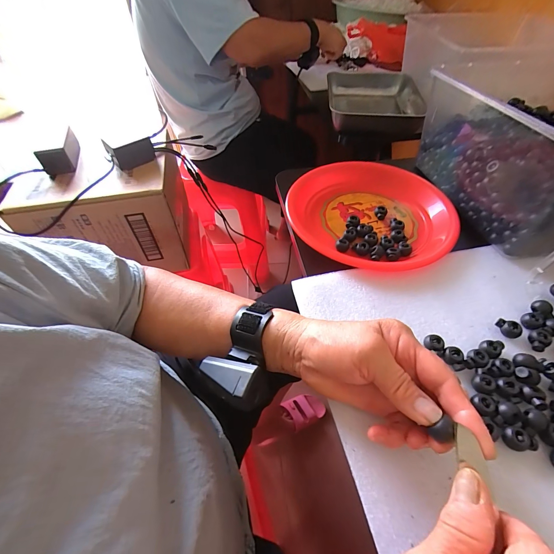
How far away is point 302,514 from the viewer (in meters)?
0.781

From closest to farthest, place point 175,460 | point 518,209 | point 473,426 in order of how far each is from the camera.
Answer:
point 473,426 → point 175,460 → point 518,209

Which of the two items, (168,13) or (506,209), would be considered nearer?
(506,209)

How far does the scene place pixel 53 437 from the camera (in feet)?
0.554

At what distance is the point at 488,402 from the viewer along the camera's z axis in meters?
0.246

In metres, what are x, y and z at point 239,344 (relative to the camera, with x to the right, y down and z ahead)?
(-0.036, 0.065, 0.278)

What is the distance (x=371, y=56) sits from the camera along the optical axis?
86.7 centimetres

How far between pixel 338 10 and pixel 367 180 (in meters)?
0.995

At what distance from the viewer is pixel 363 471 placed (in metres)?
0.224

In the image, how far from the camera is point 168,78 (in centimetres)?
78.2

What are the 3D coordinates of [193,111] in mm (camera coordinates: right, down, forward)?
(-223, -442, 774)

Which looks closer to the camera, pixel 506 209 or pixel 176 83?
pixel 506 209

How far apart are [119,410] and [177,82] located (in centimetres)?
85.5

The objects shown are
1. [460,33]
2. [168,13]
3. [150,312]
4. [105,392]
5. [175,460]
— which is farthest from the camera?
[460,33]

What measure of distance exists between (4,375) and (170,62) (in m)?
0.833

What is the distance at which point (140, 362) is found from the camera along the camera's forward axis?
0.849ft

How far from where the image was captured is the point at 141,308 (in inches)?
12.50

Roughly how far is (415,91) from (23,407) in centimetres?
86.2

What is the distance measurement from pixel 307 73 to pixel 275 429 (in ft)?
3.176

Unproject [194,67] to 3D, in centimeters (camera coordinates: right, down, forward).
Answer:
(-19.8, -50.3, 69.5)

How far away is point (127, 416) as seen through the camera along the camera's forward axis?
0.687 feet

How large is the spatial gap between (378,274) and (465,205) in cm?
19.5

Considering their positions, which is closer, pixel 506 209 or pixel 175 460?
pixel 175 460
